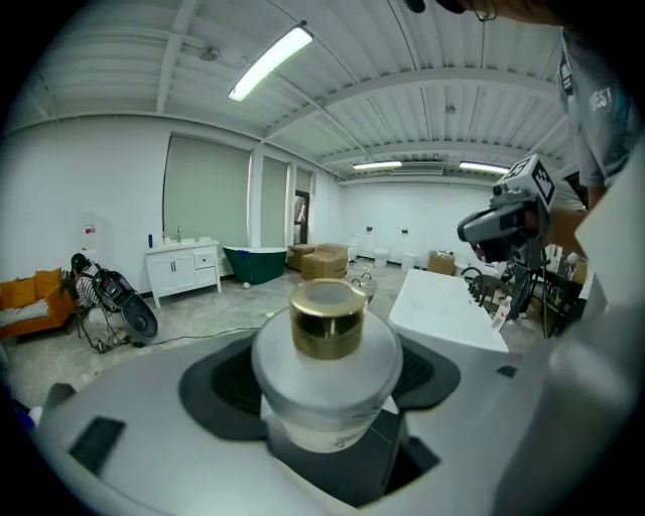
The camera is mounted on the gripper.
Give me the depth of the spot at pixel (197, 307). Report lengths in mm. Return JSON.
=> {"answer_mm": 1561}
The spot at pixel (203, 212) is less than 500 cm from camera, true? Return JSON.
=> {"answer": true}
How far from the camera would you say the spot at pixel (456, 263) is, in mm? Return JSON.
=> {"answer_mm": 3074}
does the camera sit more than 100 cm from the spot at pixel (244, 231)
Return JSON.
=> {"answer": true}
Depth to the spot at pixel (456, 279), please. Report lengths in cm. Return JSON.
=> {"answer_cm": 160.3}
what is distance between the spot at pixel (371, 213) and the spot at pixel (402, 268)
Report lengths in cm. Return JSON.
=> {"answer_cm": 197.1}
